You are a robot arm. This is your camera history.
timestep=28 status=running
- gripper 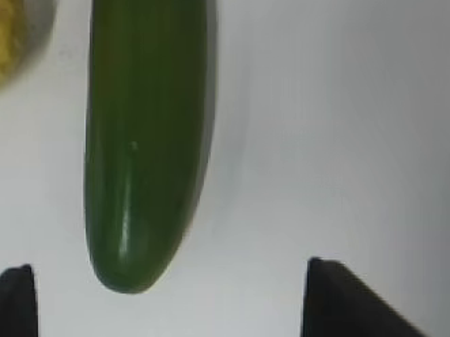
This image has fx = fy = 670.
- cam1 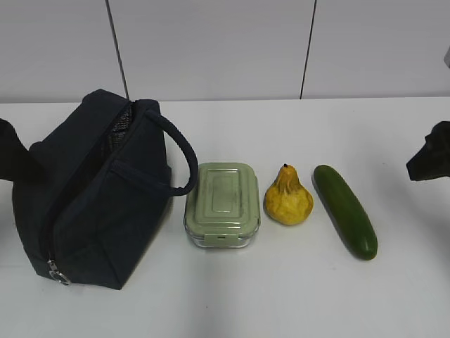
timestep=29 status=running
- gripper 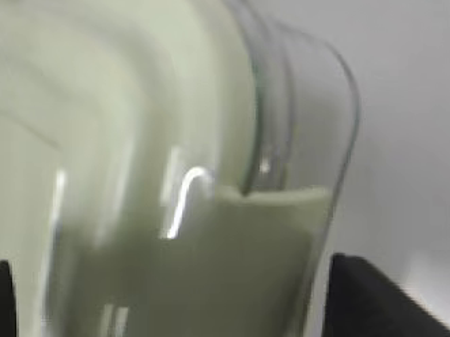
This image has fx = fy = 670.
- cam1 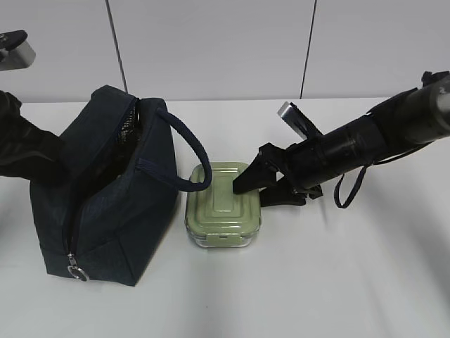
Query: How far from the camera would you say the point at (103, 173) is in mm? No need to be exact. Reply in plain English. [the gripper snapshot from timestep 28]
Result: By my estimate, the point at (103, 173) is 251 millimetres from the camera.
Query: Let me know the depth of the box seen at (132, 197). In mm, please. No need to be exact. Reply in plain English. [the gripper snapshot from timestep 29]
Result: The camera sees the box seen at (132, 197) at a depth of 102 millimetres.
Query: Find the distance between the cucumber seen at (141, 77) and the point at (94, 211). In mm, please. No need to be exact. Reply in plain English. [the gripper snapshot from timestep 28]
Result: The straight-line distance between the cucumber seen at (141, 77) and the point at (94, 211) is 55 millimetres.
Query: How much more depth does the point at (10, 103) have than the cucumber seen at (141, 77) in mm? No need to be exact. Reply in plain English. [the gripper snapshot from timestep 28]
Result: Relative to the cucumber seen at (141, 77), the point at (10, 103) is further back by 45 millimetres.
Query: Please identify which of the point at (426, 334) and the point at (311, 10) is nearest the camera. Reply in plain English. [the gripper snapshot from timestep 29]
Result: For the point at (426, 334) versus the point at (311, 10), closer to the camera is the point at (426, 334).
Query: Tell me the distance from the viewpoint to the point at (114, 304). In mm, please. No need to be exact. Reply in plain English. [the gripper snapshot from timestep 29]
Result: Relative to the camera, the point at (114, 304) sits at a depth of 107 millimetres.
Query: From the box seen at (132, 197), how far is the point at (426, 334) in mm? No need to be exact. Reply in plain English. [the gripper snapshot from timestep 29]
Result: The actual distance between the box seen at (132, 197) and the point at (426, 334) is close to 46 millimetres.
